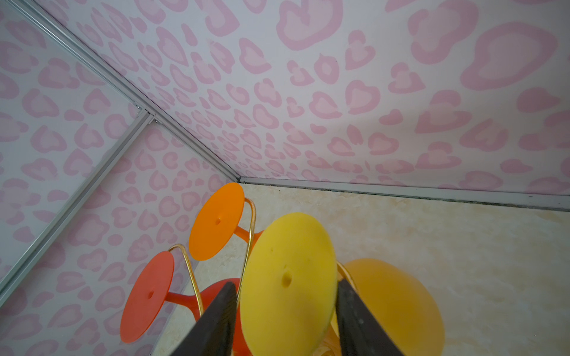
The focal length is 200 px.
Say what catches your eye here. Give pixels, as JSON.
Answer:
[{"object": "yellow wine glass", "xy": [286, 262]}]

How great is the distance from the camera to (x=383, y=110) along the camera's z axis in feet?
1.090

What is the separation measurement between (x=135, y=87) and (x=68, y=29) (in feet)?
0.542

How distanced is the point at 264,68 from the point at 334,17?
0.149 meters

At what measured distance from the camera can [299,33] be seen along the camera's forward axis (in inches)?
11.43

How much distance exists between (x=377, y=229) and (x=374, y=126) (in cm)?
20.8

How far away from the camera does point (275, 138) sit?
536mm

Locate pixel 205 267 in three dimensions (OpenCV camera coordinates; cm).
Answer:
(-27.1, 28.8, 69.6)

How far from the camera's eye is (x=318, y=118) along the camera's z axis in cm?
41.1

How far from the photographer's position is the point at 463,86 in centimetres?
25.7

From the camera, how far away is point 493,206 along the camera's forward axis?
347mm

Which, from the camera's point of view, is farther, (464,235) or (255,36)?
(464,235)

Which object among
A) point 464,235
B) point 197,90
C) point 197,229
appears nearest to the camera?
point 197,229

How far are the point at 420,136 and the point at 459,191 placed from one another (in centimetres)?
15.5

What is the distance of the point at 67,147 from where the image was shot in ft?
1.759

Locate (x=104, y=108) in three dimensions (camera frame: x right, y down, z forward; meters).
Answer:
(-0.524, -0.194, 0.584)

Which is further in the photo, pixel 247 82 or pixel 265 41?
pixel 247 82

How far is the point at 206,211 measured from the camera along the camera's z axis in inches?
8.43
